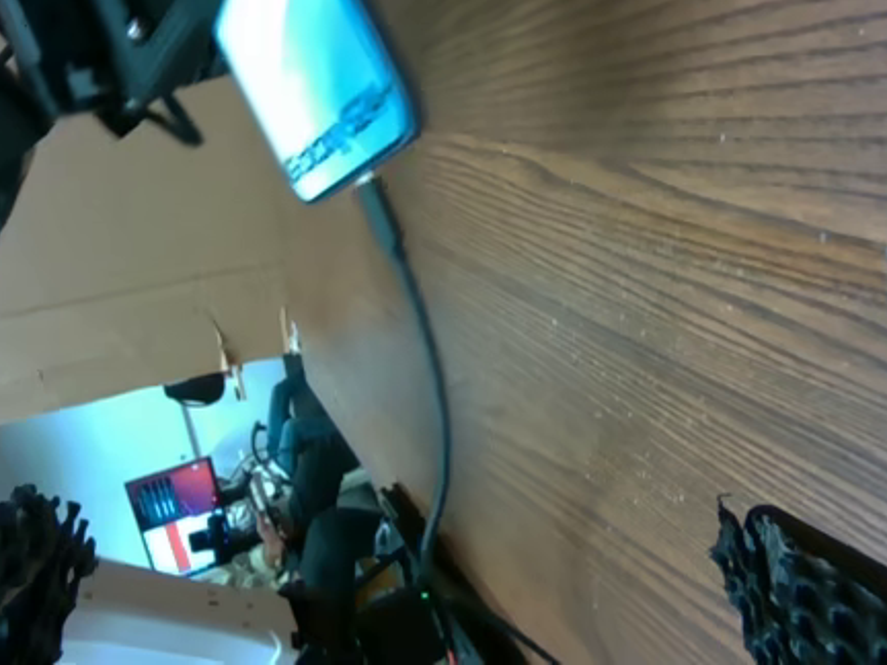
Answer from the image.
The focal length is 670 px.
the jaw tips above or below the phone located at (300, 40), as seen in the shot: Below
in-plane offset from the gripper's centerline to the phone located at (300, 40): Left 33 mm, up 58 mm
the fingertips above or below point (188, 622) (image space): Above
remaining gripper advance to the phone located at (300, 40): 127 mm
